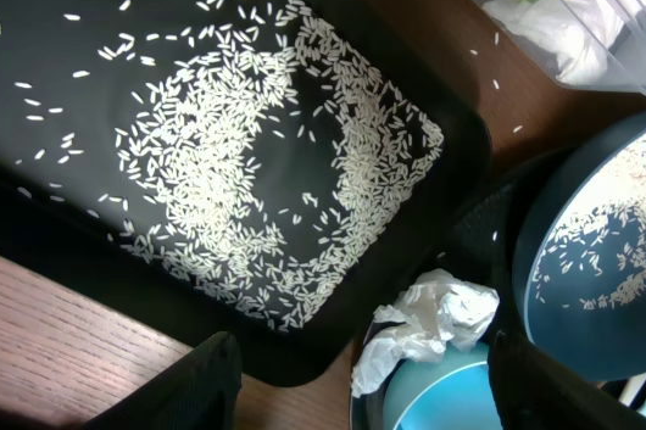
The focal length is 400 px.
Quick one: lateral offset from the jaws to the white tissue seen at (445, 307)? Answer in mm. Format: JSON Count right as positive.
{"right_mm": 49}
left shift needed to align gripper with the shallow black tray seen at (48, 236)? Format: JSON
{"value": true}
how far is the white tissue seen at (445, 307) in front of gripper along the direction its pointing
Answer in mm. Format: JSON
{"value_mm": 120}
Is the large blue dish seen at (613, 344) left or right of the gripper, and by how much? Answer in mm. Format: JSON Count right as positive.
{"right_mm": 190}
